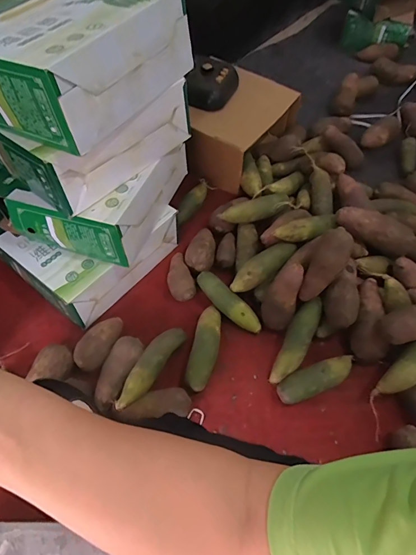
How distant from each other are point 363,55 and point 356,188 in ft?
3.117

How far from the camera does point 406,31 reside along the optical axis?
1563 millimetres

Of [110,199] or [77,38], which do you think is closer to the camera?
[77,38]

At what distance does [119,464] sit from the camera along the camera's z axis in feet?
0.743

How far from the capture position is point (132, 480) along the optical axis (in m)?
0.225

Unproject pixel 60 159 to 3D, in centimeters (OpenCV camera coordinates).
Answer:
(-25.5, -20.4, 63.6)

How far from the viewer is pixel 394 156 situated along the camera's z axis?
1.252 m

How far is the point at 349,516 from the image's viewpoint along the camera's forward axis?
7.67 inches

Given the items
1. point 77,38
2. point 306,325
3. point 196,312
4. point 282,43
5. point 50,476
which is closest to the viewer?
point 50,476

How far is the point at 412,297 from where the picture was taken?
82.6cm

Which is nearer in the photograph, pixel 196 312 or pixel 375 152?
pixel 196 312

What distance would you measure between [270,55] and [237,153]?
914 millimetres

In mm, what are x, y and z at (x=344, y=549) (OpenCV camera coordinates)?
(71, 141, 191)

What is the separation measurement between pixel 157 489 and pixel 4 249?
800mm

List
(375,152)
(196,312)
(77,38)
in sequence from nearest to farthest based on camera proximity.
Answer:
(77,38), (196,312), (375,152)

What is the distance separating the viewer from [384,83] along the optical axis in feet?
5.008

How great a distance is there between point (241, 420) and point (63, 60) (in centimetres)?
72.7

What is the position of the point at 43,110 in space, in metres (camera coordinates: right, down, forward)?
(-0.256, -0.260, 0.571)

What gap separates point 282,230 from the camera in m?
0.881

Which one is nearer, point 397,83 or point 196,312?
point 196,312

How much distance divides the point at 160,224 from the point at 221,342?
33.0cm

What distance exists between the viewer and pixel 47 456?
0.717ft

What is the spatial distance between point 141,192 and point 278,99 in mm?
631
